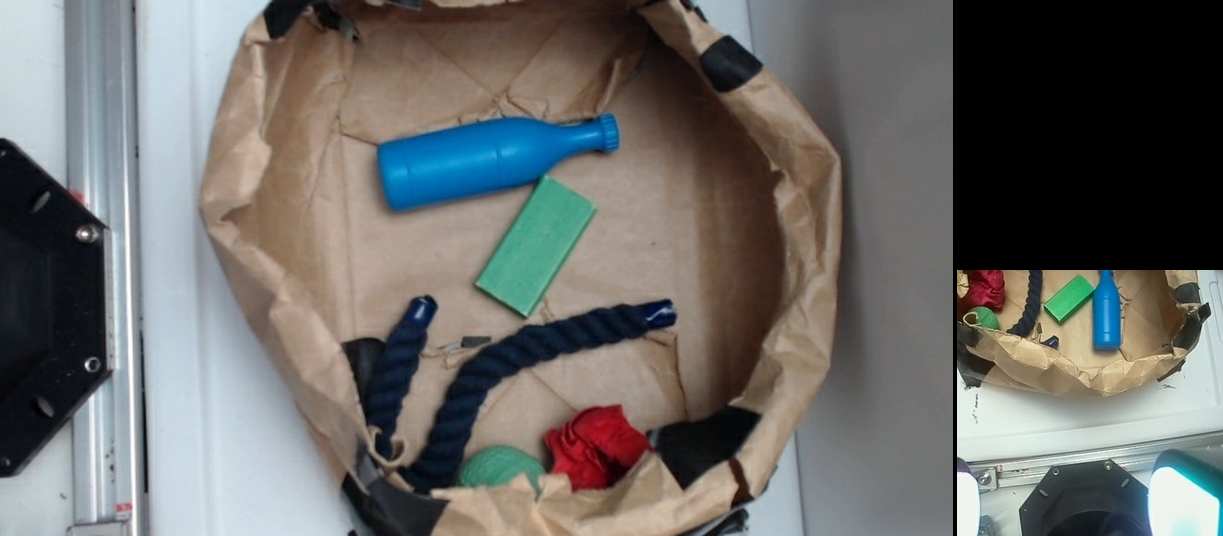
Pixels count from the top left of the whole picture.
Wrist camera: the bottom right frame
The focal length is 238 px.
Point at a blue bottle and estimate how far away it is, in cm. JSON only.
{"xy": [1105, 305], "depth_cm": 27.3}
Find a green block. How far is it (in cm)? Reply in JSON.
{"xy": [1069, 298], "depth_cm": 28.5}
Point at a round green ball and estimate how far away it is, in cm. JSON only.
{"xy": [985, 318], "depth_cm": 26.5}
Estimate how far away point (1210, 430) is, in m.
0.28
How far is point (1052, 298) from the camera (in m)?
0.28
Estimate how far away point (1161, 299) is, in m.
0.29
